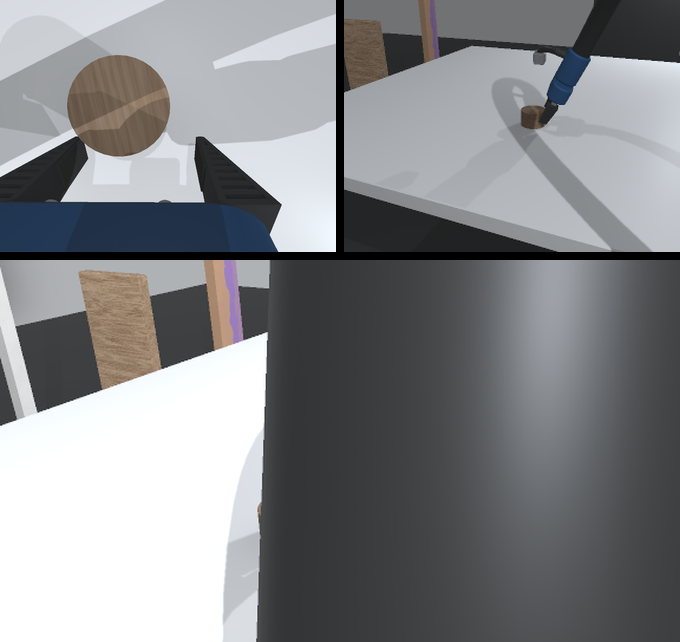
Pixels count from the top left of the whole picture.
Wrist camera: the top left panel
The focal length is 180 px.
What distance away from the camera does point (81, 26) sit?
0.13m

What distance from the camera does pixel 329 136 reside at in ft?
0.46

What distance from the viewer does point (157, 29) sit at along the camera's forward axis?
0.427 ft

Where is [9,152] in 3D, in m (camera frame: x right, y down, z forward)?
(-0.112, 0.019, 0.125)

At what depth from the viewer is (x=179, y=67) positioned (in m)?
0.13

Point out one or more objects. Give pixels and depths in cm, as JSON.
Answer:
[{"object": "cylinder", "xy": [118, 105], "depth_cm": 9.5}]

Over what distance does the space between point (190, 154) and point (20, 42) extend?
145 mm

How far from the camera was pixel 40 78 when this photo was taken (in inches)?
4.94

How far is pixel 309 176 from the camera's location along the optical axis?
0.463ft

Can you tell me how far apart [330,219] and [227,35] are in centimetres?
16.8

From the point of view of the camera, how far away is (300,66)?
13.8cm

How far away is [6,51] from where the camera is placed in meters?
0.12

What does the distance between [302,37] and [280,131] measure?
75mm

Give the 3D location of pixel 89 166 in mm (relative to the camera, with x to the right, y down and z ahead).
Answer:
(-58, 30, 129)

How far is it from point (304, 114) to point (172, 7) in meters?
0.13
